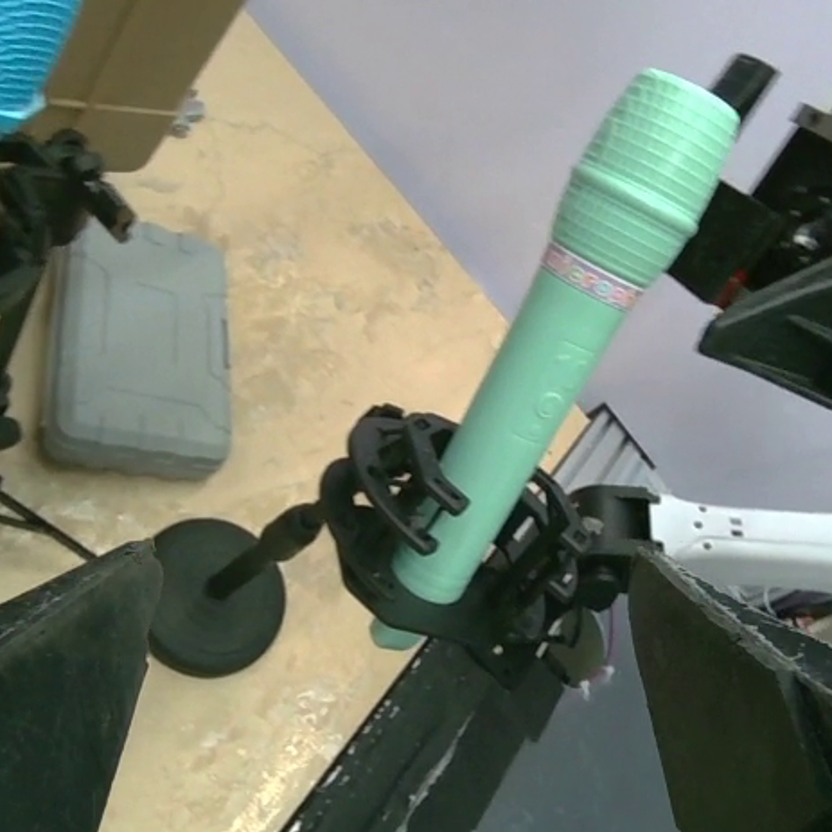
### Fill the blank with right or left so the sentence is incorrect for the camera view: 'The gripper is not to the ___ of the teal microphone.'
left

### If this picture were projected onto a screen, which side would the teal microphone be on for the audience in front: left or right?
right

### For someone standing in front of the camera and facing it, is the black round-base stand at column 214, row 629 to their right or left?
right

